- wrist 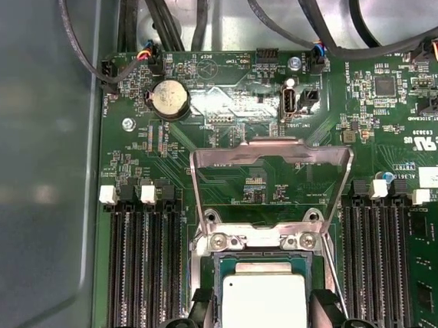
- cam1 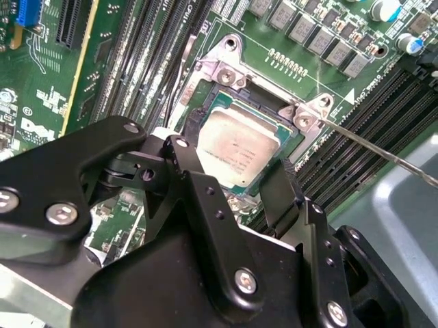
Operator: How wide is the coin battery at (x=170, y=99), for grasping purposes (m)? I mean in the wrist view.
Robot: 0.024
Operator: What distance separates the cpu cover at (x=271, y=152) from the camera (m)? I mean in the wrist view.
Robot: 0.170
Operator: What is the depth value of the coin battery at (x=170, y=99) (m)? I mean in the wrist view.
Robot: 0.168
